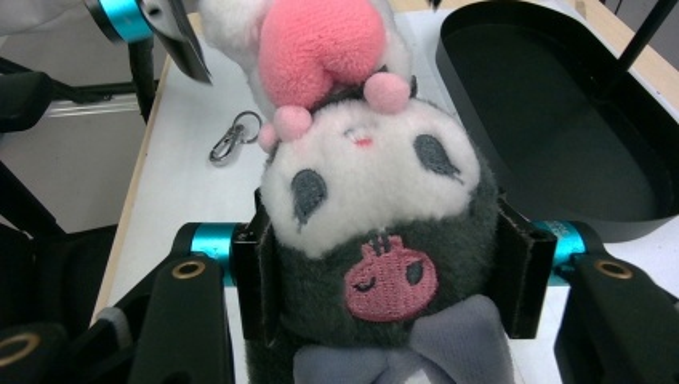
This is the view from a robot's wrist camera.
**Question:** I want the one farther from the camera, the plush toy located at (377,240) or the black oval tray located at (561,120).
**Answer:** Of the plush toy located at (377,240) and the black oval tray located at (561,120), the camera is farther from the black oval tray.

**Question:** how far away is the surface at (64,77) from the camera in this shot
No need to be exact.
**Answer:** The distance from the camera to the surface at (64,77) is 1.63 m.

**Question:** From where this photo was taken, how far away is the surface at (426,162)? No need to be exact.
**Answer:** In camera coordinates, the surface at (426,162) has a depth of 0.06 m.

